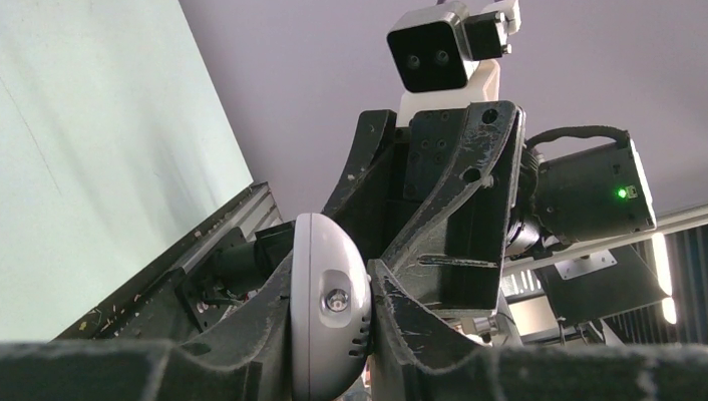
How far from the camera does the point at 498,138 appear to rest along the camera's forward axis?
200 mm

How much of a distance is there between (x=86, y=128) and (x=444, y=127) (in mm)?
355

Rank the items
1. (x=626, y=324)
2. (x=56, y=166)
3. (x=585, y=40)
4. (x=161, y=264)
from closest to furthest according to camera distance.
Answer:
1. (x=56, y=166)
2. (x=161, y=264)
3. (x=585, y=40)
4. (x=626, y=324)

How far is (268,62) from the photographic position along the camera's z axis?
776mm

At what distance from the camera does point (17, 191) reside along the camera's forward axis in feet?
1.036

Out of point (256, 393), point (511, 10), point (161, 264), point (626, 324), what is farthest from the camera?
point (626, 324)

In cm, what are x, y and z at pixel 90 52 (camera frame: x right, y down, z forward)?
(-28.0, -15.7, 45.0)

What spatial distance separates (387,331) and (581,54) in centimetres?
80.2

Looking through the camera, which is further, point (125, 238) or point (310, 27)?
point (310, 27)

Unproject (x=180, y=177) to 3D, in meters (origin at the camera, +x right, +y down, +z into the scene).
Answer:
(-0.225, -0.029, 0.549)

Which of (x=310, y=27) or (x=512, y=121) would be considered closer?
(x=512, y=121)

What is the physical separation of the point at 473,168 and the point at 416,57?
0.083 metres

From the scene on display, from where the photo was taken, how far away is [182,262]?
0.493 meters

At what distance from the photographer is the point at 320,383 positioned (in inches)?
3.82

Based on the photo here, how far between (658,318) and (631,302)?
3112 mm

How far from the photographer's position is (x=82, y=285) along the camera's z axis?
1.138 feet

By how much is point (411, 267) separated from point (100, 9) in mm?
513

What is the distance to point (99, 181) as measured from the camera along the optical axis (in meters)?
0.405

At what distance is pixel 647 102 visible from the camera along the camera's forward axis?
0.756 m

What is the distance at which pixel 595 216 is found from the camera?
0.252 meters

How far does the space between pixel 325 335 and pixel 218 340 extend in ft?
0.085

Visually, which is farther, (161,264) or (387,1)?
(387,1)

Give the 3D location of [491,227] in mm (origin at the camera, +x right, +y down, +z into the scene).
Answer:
(64, 13, 204)
